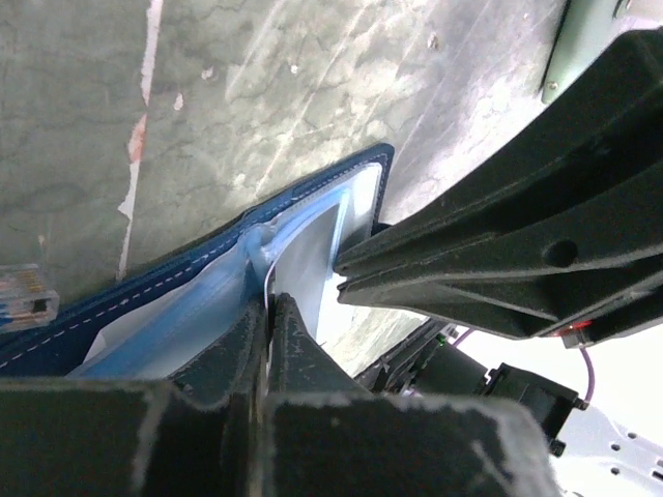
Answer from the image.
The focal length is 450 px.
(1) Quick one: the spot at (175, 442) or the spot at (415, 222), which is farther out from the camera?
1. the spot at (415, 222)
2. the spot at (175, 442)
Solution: 1
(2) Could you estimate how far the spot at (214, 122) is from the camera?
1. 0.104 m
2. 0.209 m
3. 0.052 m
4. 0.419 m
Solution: 1
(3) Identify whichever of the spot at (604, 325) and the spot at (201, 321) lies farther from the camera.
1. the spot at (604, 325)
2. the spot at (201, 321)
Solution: 1
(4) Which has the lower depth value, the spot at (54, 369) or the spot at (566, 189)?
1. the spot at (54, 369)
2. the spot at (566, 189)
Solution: 1
